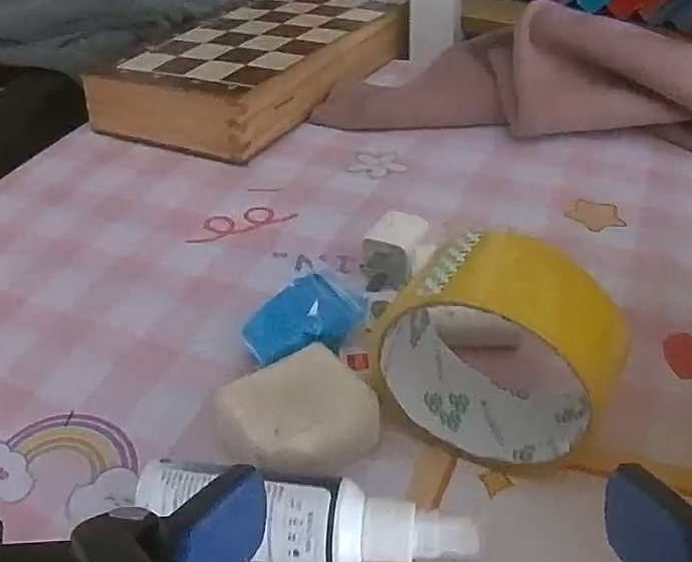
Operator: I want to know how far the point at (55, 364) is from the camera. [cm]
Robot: 34.3
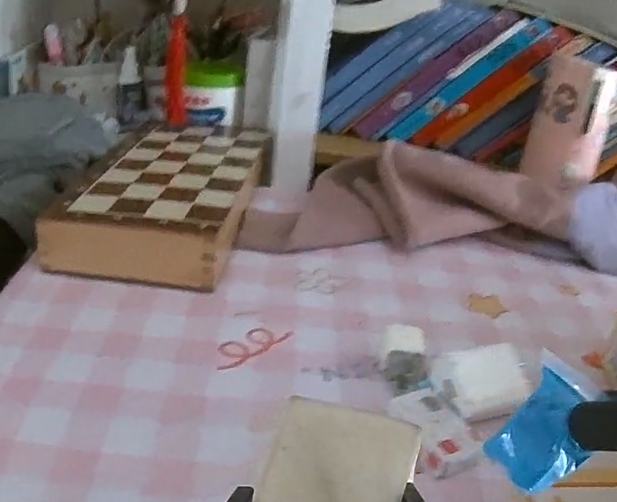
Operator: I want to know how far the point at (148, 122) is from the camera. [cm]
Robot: 66.0
